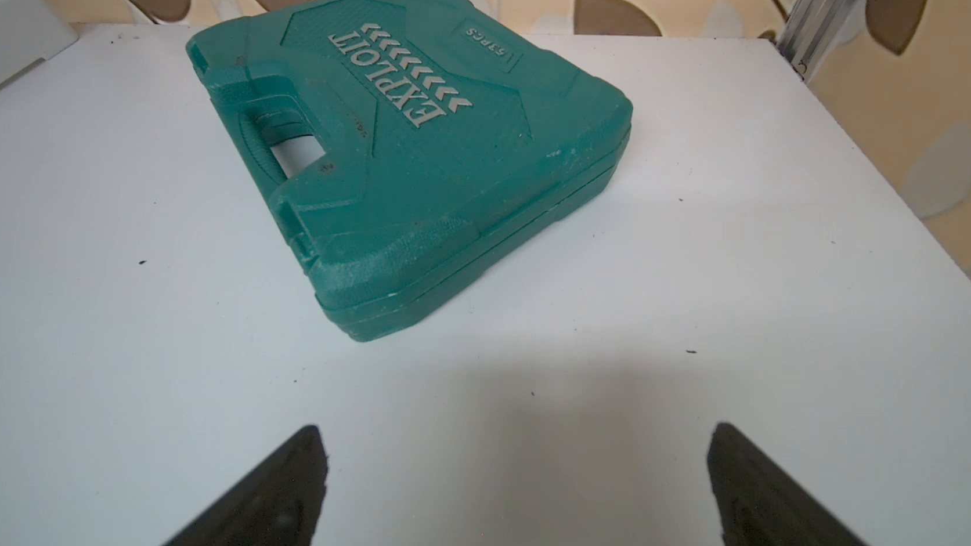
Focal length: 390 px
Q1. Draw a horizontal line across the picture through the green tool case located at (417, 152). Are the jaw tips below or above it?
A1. In the picture, the jaw tips are below the green tool case located at (417, 152).

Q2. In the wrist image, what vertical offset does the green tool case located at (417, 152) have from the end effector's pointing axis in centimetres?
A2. Target offset 3.3 centimetres up.

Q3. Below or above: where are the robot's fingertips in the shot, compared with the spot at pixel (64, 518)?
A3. The robot's fingertips appear above the spot at pixel (64, 518) in the shot.

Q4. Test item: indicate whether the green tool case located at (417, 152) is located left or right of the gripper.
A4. From what I can see, left.

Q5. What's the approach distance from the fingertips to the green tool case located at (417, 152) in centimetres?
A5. 12.6 centimetres.

